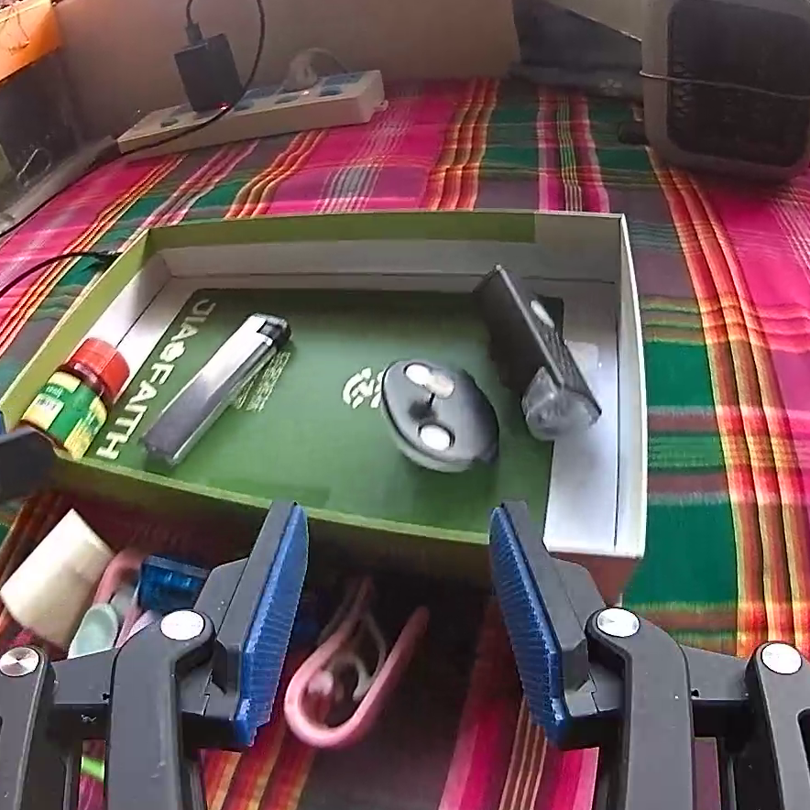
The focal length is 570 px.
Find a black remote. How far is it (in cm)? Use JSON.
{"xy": [533, 345], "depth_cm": 17.9}
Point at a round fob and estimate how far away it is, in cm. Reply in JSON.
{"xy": [436, 415], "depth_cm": 17.7}
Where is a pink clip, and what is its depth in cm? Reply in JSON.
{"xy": [352, 684], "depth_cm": 13.1}
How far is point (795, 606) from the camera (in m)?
0.127
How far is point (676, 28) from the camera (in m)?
0.244
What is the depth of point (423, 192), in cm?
31.9
